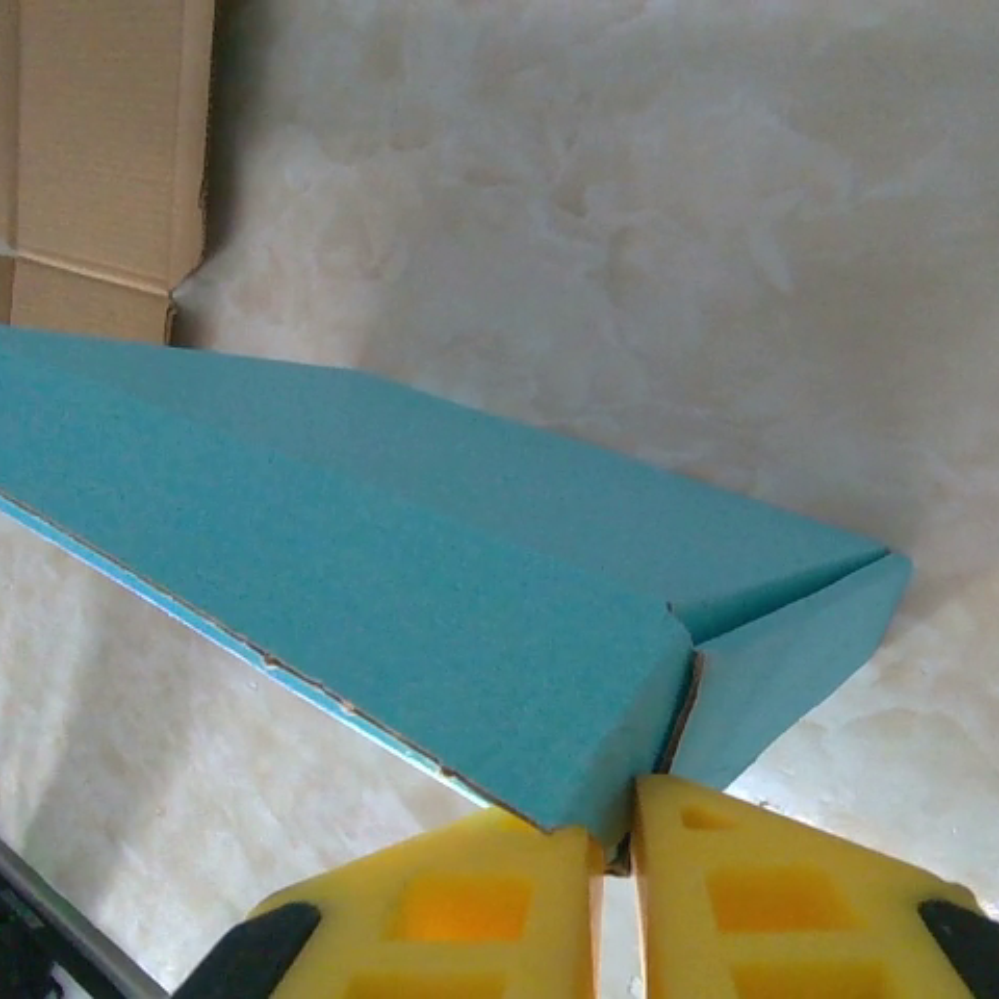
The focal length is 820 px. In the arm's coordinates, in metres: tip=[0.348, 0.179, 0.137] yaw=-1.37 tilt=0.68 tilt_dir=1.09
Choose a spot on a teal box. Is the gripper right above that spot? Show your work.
Teal box: pixel (556, 619)
Spot straight below the gripper: (751, 732)
Gap right in the image ~ -0.008 m
Gap up in the image ~ 0.022 m
Image right, in the arm's axes = (cos(yaw), sin(yaw)) = (cos(-1.37), sin(-1.37)) = (0.199, -0.980)
Image up, in the arm's axes = (-sin(yaw), cos(yaw)) = (0.980, 0.199)
Move = gap right * image right + gap up * image up = -0.008 * (0.199, -0.980) + 0.022 * (0.980, 0.199) = (0.020, 0.012) m
Target = tip + move = (0.348, 0.179) + (0.020, 0.012) = (0.368, 0.191) m
Length of the move = sqrt(0.020**2 + 0.012**2) = 0.023 m
Lined up (within 0.02 m)? 0.023 >= 0.02, so no
